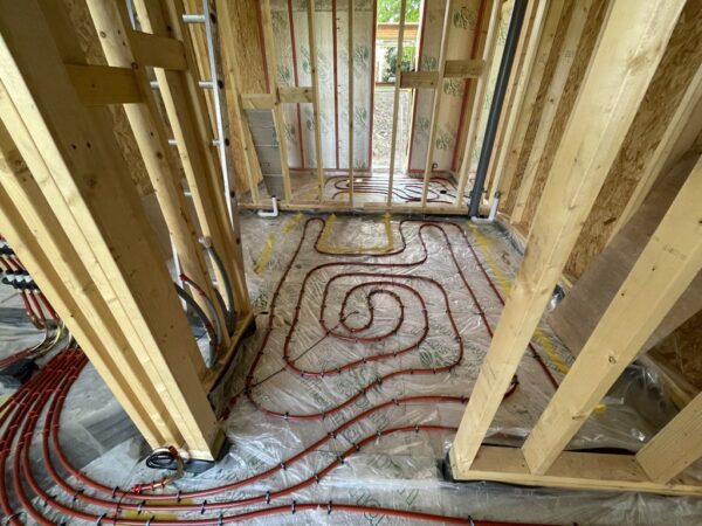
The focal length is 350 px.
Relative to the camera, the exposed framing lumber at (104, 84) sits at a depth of 1.3 m.
